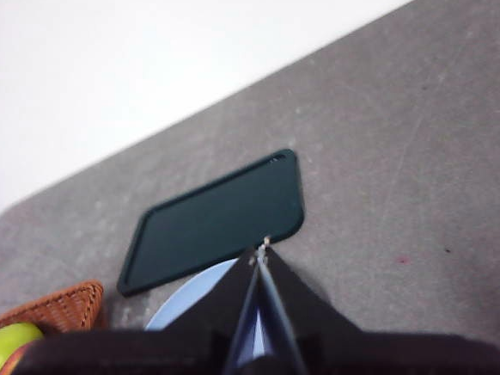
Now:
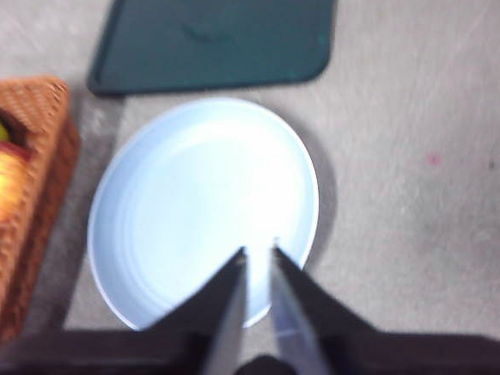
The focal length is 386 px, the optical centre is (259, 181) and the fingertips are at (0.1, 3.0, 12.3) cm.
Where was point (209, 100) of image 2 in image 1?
[214, 263]
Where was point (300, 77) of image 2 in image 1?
[285, 233]
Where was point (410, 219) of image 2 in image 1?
[399, 312]
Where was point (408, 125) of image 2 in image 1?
[374, 242]
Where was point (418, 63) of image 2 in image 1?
[368, 199]
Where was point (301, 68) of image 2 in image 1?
[283, 226]
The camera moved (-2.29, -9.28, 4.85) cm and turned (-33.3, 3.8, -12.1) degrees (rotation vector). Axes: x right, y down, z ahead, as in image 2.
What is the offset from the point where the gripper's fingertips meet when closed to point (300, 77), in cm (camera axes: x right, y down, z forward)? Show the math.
Match in image 1: (285, 233)
Lens distortion: small
Corrected for the turn = (285, 233) rotated by (33.3, -3.8, 12.1) degrees = (273, 0)
Shift in y = 0 − 77 = -77 px
Pixels from centre = 0 − 181 = -181 px
Depth = (focal length × move down − pixels from centre × move ahead) / shift = (386 × (-9.28) − (-181) × 4.85) / (-77) = (-3582.08 − (-877.85)) / (-77) = -2704.23 / (-77) = 35.1 cm
Right of the camera = (x − centre x) × depth / focal length = (300 − 259) × 35.1 / 386 = 3.7 cm
Down from the camera = (y − centre y) × depth / focal length = (77 − 181) × 35.1 / 386 = -9.5 cm
From the fingertips = (right, down, depth) − fingertips = (3.7, -9.5, 35.1) − (0.1, 3.0, 12.3) = (3.6, -12.5, 22.8) cm
Would the fingertips close on that exact spot? no
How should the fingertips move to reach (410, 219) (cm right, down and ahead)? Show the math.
Match in image 1: (399, 312)
Lens distortion: small
Corrected for the turn = (399, 312) rotated by (33.3, -3.8, 12.1) degrees = (360, 105)
Shift in y = 105 − 219 = -114 px
Pixels from centre = 105 − 181 = -76 px
Depth = (focal length × move down − pixels from centre × move ahead) / shift = (386 × (-9.28) − (-76) × 4.85) / (-114) = (-3582.08 − (-368.6)) / (-114) = -3213.48 / (-114) = 28.2 cm
Right of the camera = (x − centre x) × depth / focal length = (410 − 259) × 28.2 / 386 = 11.0 cm
Down from the camera = (y − centre y) × depth / focal length = (219 − 181) × 28.2 / 386 = 2.8 cm
From the fingertips = (right, down, depth) − fingertips = (11.0, 2.8, 28.2) − (0.1, 3.0, 12.3) = (10.9, -0.2, 15.9) cm
Would the fingertips close on that exact spot? no
